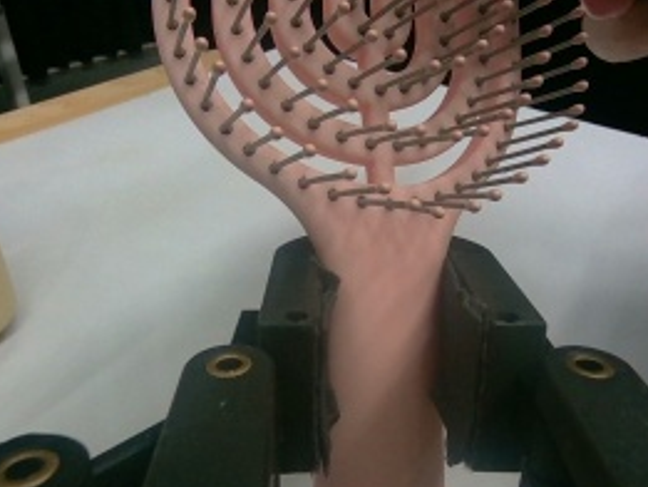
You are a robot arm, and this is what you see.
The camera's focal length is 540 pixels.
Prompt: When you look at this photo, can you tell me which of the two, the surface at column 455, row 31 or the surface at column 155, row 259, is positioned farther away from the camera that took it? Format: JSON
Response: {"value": "surface at column 155, row 259"}

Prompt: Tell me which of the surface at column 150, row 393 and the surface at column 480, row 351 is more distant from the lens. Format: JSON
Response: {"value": "surface at column 150, row 393"}

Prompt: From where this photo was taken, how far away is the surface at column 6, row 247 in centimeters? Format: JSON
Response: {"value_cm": 29.0}

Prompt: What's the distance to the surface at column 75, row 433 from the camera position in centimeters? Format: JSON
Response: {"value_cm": 19.9}

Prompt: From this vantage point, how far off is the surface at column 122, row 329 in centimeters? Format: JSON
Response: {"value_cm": 24.5}

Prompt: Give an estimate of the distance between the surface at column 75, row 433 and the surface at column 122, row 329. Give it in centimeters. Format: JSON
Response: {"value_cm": 5.6}

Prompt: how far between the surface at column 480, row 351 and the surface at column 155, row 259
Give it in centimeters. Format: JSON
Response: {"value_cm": 24.1}

